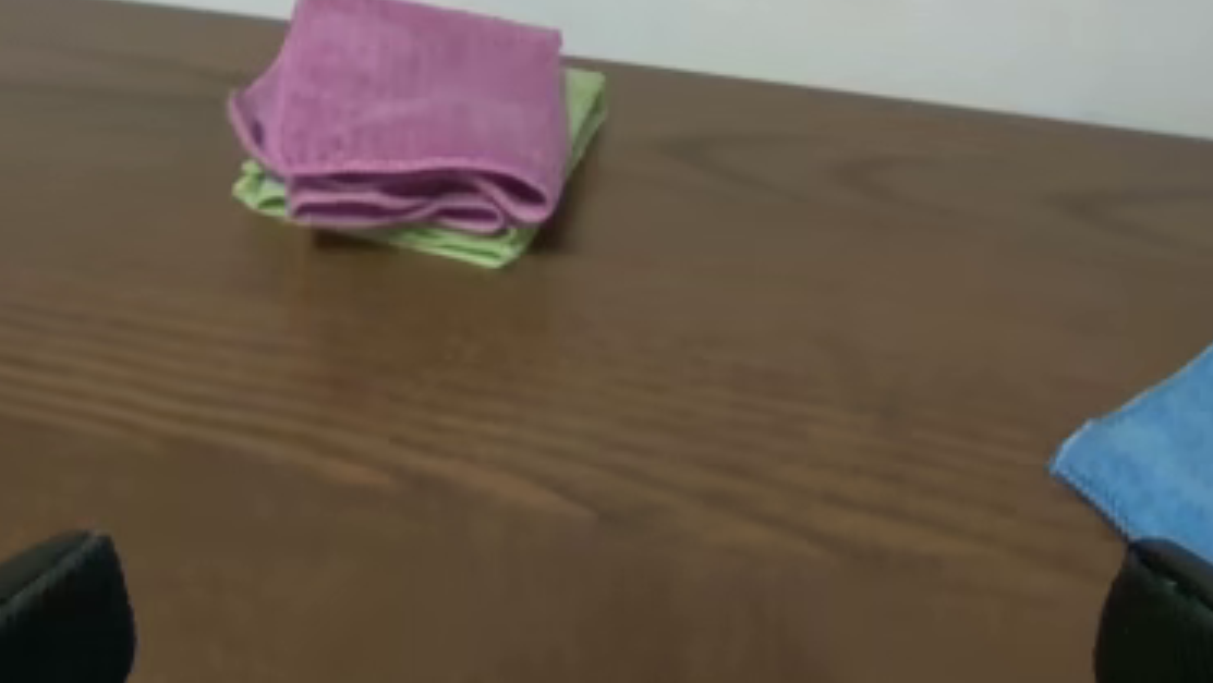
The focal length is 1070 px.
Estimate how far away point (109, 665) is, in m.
0.093
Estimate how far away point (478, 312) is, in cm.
41.1
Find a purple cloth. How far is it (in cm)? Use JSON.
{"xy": [407, 116], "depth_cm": 42.3}
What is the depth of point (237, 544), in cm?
30.6
